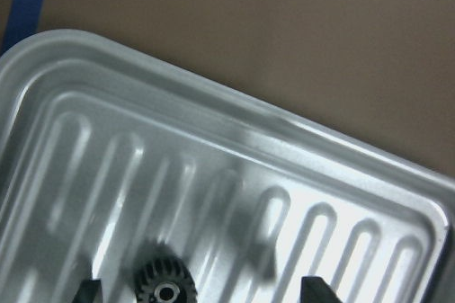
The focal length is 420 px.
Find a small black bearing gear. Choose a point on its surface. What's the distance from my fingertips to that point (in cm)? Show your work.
Where the fingertips would meet: at (199, 295), depth: about 16.0 cm
Small black bearing gear: at (165, 292), depth: about 15.0 cm
Ahead = object depth - fingertip depth = 15.0 - 16.0 = -1.0 cm
Right of the fingertips: about -1.3 cm
Down from the fingertips: about -0.5 cm
Total distance = sqrt(ahead^2 + right^2 + down^2) = sqrt((-1.0)^2 + (-1.3)^2 + (-0.5)^2) = 1.7 cm
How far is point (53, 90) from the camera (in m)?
0.146
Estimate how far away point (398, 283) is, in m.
0.170
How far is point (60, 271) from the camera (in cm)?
15.2
